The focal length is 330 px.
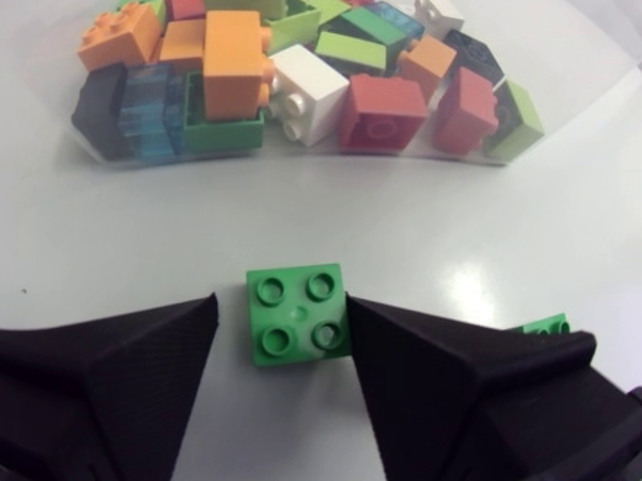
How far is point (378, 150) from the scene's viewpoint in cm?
14.7

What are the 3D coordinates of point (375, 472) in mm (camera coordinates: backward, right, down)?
(-105, 24, 91)

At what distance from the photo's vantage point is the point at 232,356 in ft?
0.370

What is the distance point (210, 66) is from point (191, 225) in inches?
2.56

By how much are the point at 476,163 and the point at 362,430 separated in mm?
141

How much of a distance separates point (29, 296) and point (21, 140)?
0.316ft

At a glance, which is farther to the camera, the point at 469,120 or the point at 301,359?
the point at 469,120

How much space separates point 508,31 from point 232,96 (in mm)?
95

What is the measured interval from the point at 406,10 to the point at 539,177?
0.151 m

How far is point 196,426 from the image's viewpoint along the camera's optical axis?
0.101 metres

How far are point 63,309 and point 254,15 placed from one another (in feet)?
0.429

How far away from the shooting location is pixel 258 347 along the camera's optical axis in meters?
0.099

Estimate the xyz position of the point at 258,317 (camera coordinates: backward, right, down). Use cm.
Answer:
(-10.2, -1.9, 2.4)

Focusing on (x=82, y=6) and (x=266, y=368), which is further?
(x=266, y=368)

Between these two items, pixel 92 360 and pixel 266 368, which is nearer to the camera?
pixel 92 360

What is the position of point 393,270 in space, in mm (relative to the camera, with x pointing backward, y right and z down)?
(-135, 30, 13)

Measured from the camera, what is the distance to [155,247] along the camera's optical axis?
12.1 centimetres

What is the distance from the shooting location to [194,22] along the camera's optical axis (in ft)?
0.230

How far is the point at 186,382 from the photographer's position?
0.076m

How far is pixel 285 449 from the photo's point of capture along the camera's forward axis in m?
0.104

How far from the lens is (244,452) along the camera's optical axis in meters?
0.101

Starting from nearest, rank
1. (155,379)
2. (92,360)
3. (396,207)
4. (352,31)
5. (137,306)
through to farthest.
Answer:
1. (92,360)
2. (155,379)
3. (352,31)
4. (137,306)
5. (396,207)

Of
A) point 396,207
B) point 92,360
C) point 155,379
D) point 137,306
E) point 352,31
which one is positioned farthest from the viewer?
point 396,207
